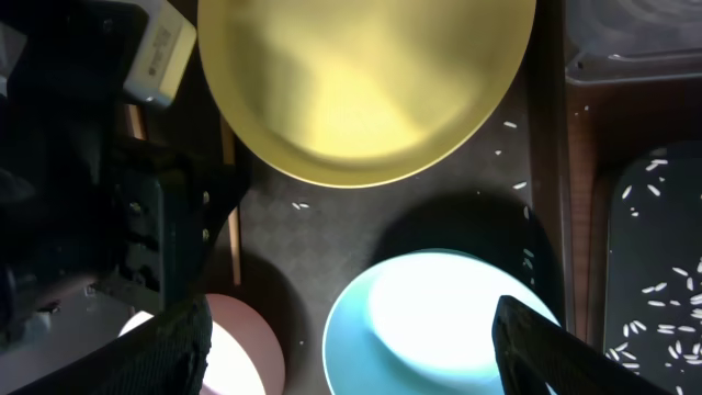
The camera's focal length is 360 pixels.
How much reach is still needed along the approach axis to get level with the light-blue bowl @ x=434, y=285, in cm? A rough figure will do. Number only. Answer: 10
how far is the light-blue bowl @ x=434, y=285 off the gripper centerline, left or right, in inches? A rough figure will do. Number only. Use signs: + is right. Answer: 2
